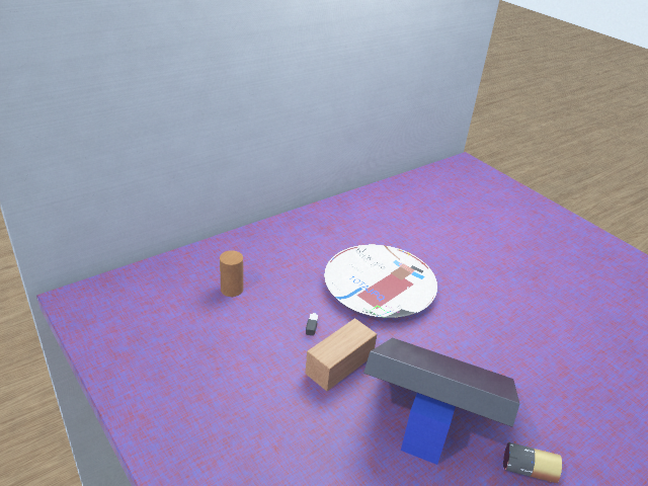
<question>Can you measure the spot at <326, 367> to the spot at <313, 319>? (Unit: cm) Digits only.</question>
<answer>12.8</answer>
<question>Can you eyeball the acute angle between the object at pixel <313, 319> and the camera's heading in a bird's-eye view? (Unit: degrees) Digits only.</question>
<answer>6</answer>
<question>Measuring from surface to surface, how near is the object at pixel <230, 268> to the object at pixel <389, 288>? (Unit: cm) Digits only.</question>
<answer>13.1</answer>
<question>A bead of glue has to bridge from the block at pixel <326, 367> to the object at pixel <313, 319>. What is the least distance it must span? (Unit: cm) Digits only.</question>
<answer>4.3</answer>
